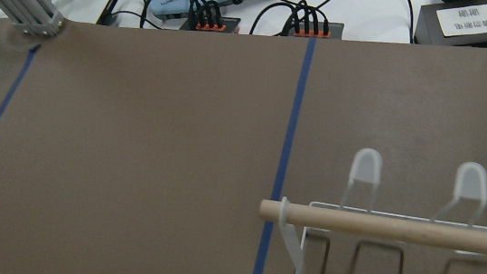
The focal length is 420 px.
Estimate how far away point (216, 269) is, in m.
0.43
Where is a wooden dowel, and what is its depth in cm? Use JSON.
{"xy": [373, 226], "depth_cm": 25.1}
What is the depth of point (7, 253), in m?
0.47
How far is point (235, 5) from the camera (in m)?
0.73
